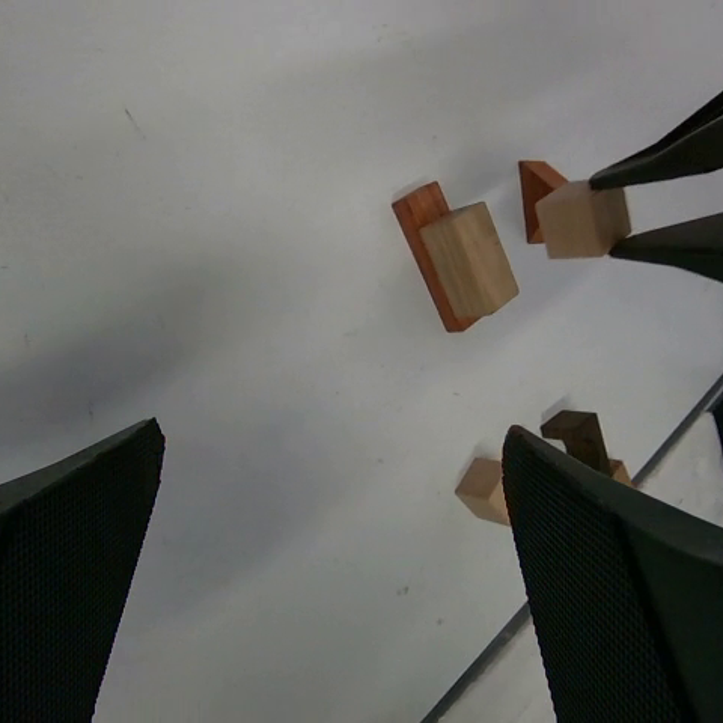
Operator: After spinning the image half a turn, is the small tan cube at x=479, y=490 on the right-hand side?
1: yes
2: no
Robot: 2
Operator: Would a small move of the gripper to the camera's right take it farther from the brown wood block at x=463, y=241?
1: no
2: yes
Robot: 1
